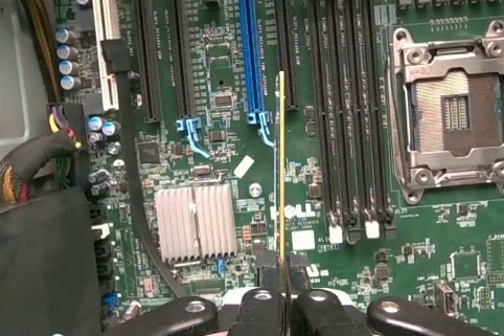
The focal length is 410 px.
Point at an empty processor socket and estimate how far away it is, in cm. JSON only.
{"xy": [459, 109], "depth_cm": 23.8}
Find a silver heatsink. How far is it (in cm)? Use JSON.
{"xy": [197, 220], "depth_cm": 24.4}
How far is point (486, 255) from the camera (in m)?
0.24
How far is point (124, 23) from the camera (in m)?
0.24
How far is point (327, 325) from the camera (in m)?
0.09
